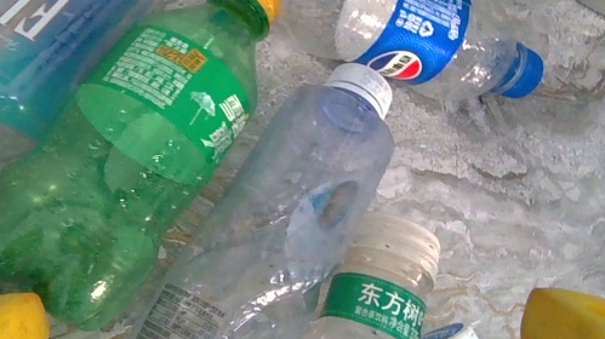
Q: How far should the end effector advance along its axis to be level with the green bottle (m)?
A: 0.062
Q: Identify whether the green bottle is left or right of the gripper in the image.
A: left
